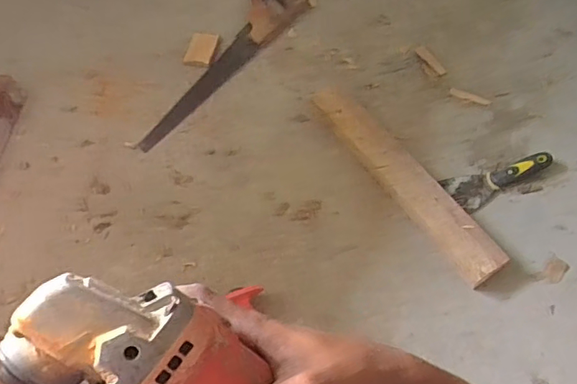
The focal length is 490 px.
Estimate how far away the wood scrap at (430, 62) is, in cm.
90.5
